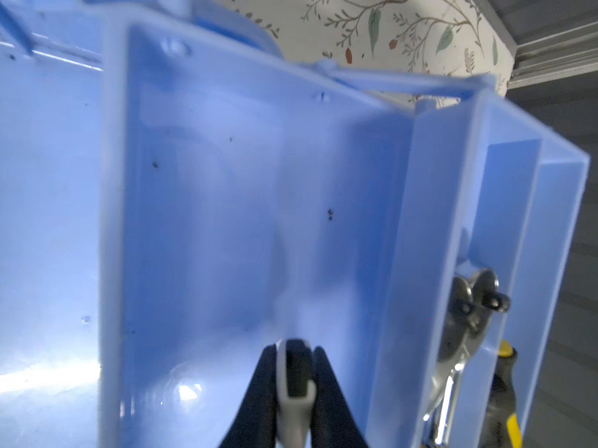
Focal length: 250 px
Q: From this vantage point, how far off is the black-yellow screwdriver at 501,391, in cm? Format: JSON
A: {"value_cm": 13.4}
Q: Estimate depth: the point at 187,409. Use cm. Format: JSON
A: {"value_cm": 9.8}
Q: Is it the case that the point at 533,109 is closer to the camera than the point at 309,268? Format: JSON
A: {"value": false}
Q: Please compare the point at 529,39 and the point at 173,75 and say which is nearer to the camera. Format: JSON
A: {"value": "point at 173,75"}
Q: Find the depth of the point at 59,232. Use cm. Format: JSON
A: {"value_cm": 12.4}
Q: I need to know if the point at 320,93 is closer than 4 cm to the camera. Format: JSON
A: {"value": false}
